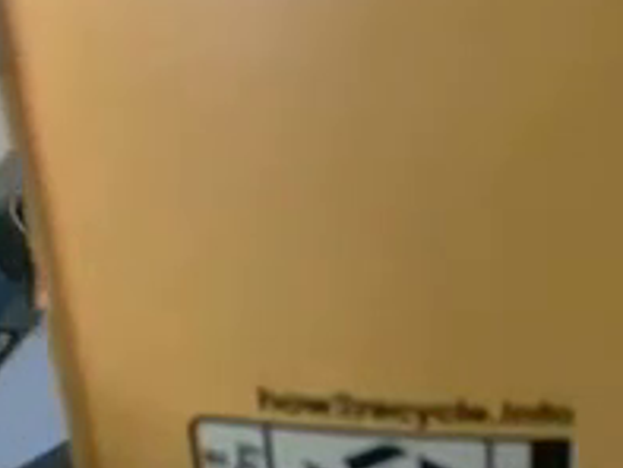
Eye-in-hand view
the surface at (570, 466) observed depth - 6.0 cm
the surface at (330, 453) distance from viewpoint - 6.2 cm
the surface at (23, 283) behind the surface at (358, 333) (depth) - 39.4 cm
distance between the surface at (330, 453) and the surface at (245, 219) - 1.5 cm
